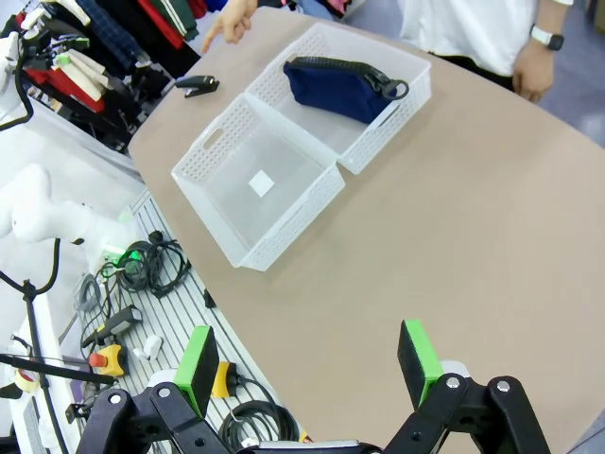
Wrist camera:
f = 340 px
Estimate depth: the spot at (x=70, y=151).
63.4 inches

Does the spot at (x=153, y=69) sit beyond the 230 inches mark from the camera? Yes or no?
no

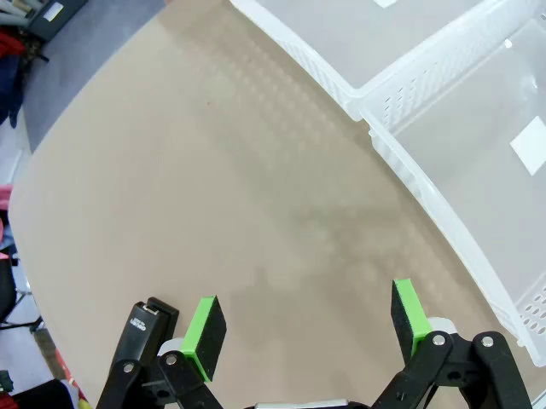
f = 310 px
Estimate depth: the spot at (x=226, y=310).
10.1 inches

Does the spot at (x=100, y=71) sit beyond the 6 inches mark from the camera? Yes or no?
yes

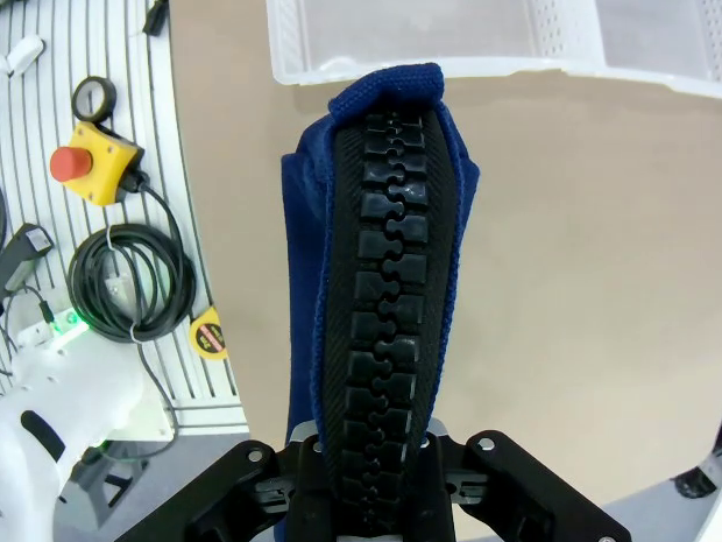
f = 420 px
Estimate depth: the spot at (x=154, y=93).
16.6 inches

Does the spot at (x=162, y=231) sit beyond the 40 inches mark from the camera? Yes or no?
no

